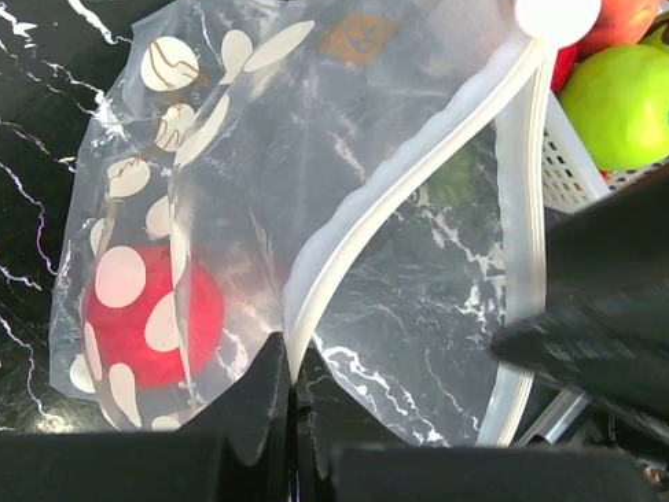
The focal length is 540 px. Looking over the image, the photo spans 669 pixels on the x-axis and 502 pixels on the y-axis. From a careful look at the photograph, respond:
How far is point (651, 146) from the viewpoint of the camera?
1.146 ft

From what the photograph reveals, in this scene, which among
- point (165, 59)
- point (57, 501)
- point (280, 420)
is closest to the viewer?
point (57, 501)

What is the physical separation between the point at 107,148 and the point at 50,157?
0.115 ft

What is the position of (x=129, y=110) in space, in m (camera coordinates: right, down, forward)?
(-0.131, -0.090, 0.338)

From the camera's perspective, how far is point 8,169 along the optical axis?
317 mm

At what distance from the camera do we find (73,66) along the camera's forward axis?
0.330 metres

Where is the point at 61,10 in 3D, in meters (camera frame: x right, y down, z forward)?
(-0.170, -0.150, 0.328)

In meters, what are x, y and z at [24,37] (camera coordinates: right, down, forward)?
(-0.191, -0.131, 0.321)

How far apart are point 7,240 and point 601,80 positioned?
38.5 centimetres

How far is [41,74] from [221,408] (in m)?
0.316

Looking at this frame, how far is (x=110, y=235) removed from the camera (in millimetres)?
319

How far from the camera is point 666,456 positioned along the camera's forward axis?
39.5cm

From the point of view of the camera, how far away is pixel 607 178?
382mm

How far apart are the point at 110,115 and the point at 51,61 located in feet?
0.155

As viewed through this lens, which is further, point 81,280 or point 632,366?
point 81,280

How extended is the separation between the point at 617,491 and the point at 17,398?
363mm

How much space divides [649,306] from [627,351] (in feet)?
0.053

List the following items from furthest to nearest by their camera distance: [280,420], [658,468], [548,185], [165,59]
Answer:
[658,468], [548,185], [165,59], [280,420]

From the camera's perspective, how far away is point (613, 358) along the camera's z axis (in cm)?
15.7

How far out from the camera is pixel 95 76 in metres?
0.334

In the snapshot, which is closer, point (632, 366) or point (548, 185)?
point (632, 366)

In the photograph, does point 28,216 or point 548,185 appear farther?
point 548,185

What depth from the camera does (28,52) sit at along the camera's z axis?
1.056 feet
